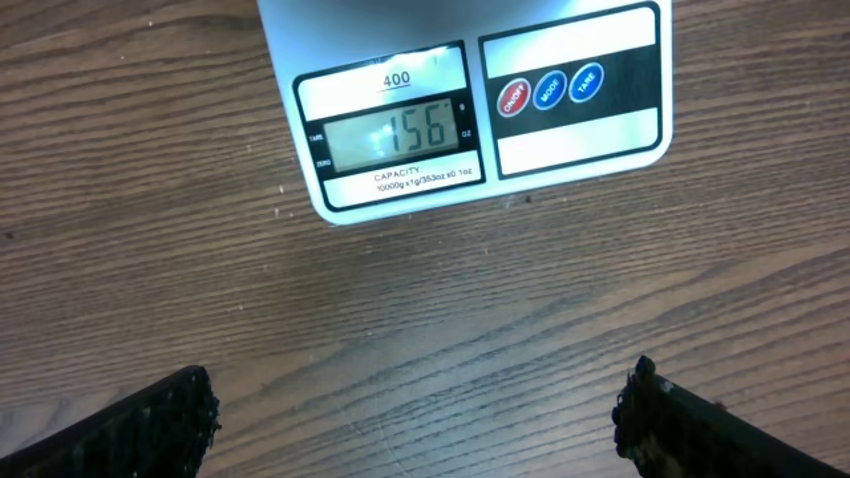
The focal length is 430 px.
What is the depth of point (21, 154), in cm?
19.5
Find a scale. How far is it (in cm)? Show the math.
Pixel: (465, 100)
Endpoints: (287, 112), (672, 112)
Size in the image = 672 - 287 = 385 px
True size ~ 15.4 cm
Distance = focal length * true size / size in the image = 430 * 15.4 / 385 = 17.2 cm
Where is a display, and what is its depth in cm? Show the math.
Pixel: (393, 134)
Endpoints: (329, 149), (454, 122)
Size in the image = sqrt((454 - 329)**2 + (149 - 122)**2) = 128 px
True size ~ 5.2 cm
Distance = focal length * true size / size in the image = 430 * 5.2 / 128 = 17.5 cm
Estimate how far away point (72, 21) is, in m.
0.183
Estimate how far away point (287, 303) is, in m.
0.209
